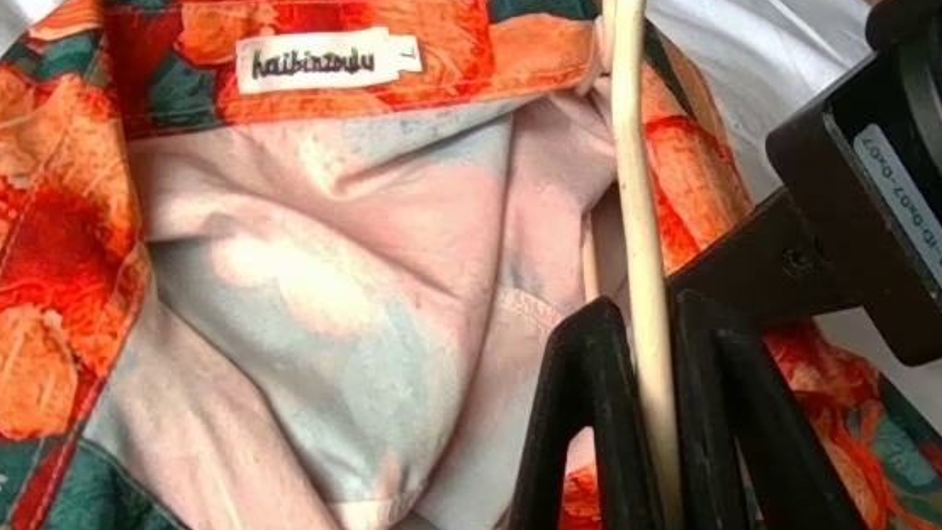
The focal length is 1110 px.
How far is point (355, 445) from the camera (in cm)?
26.7
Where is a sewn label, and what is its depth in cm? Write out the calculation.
Position in the image: (328, 58)
Endpoints: (237, 67), (419, 53)
Apparent span = √((419 - 237)² + (67 - 53)²) = 183 px
Actual span ≈ 5.1 cm
Depth = focal length · actual span / apparent span = 1110 · 5.1 / 183 = 30.9 cm
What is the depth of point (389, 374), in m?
0.278
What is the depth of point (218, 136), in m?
0.305
